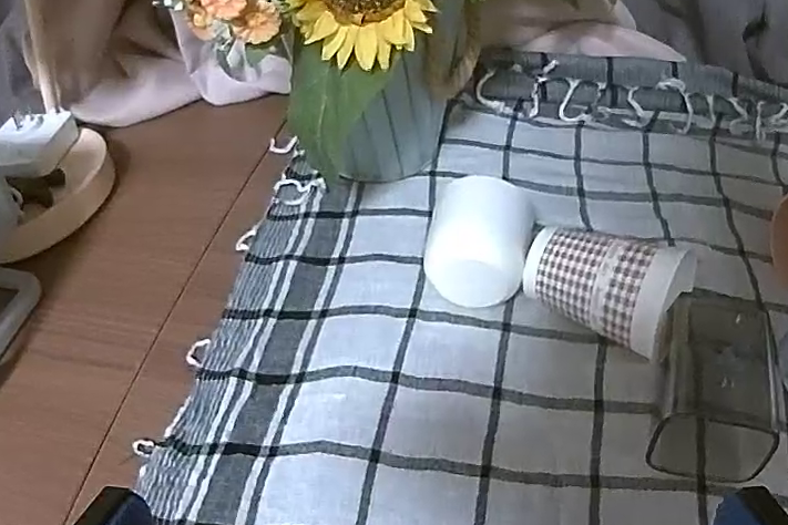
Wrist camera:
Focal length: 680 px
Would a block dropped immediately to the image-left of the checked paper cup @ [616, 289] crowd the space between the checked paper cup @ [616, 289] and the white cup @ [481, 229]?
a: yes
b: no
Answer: a
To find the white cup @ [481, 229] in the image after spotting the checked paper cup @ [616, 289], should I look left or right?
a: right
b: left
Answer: b
